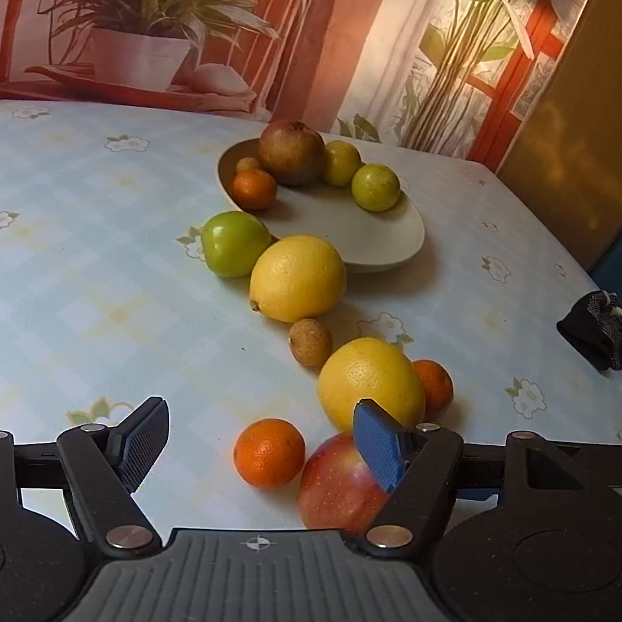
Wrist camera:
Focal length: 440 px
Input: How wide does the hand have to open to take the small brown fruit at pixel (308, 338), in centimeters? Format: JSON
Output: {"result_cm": 2.6}
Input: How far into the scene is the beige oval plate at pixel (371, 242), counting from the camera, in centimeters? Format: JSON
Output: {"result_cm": 38.5}
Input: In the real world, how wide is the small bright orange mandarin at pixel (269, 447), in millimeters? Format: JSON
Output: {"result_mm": 34}
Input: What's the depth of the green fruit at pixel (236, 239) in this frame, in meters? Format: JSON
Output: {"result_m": 0.284}
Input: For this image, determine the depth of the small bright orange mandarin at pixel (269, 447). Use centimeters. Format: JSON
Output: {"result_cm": 19.5}
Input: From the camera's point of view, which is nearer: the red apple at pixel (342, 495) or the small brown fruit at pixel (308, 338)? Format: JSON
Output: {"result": "red apple"}
